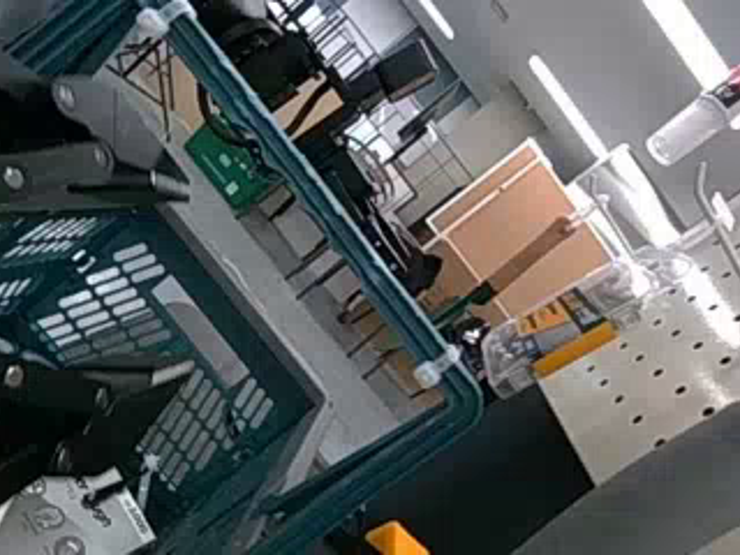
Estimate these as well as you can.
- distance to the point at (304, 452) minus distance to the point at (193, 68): 10 centimetres
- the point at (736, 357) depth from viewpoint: 27 centimetres
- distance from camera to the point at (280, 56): 44 centimetres
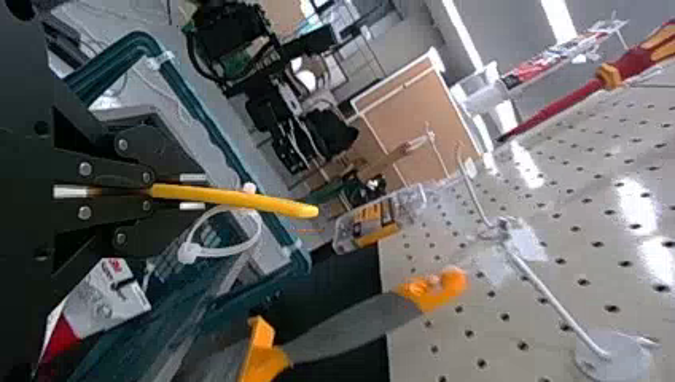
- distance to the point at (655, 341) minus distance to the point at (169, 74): -4 centimetres
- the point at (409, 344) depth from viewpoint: 29 centimetres
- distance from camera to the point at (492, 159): 52 centimetres
